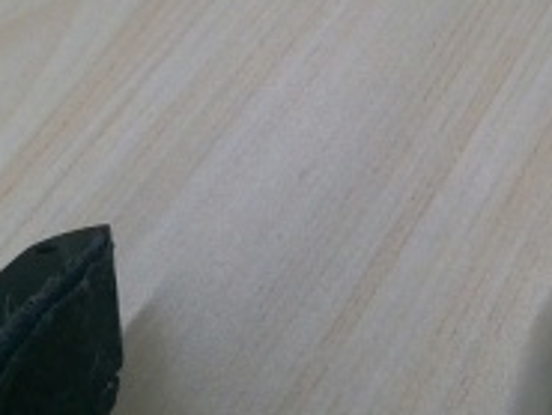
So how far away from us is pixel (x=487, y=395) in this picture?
0.098 meters
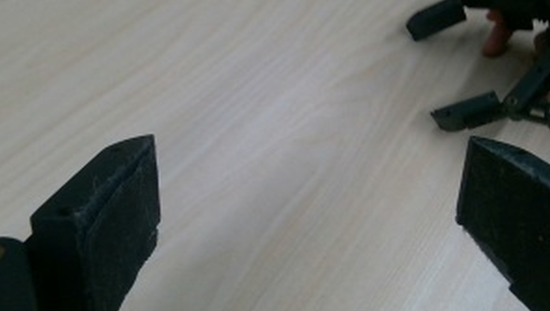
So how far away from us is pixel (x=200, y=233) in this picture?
0.228 meters
